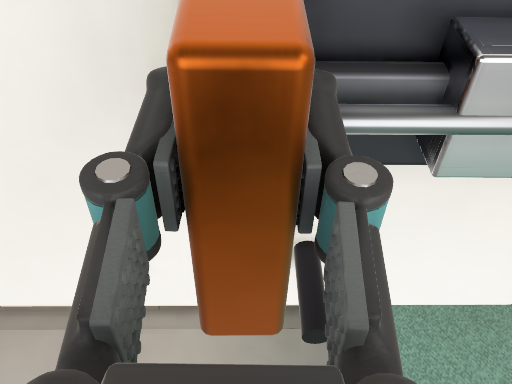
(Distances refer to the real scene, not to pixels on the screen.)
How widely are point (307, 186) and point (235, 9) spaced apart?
0.042m

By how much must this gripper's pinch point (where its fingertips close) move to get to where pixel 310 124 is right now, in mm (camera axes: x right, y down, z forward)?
(18, 1, -18)

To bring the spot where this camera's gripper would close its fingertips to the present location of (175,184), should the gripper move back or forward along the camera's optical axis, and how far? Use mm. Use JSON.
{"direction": "back", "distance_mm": 20}

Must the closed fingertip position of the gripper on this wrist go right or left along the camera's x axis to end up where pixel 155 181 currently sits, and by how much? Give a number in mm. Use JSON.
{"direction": "left", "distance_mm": 21}

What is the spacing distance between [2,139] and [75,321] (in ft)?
0.587

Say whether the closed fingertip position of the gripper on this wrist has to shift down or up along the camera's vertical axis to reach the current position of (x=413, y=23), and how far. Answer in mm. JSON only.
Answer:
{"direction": "up", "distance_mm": 40}

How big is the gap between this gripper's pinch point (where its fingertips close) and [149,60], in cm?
8.7

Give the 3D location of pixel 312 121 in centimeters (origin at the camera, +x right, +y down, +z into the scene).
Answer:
(1.4, -1.8, 11.7)

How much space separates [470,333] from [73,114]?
3.679ft

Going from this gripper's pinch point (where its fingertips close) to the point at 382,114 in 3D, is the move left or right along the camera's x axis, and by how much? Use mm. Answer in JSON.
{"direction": "right", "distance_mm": 45}

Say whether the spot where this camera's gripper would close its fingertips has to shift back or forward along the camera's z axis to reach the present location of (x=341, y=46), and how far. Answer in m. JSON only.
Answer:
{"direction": "forward", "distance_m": 0.030}

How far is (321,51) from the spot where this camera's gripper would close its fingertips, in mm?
53

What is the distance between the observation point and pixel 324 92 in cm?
12.8

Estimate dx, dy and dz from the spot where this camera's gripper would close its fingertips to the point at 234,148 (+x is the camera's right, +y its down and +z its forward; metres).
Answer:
(0.000, 0.009, -0.038)

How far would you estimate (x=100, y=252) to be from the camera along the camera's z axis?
88 mm

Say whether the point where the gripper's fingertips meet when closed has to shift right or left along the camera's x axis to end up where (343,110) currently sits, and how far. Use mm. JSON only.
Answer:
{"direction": "right", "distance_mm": 33}

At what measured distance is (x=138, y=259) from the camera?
10.1 cm

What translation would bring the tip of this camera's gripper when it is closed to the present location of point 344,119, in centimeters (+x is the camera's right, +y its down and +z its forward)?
(3.3, -0.6, 1.7)

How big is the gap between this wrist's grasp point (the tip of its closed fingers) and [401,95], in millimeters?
63

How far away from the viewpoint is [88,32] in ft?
0.628
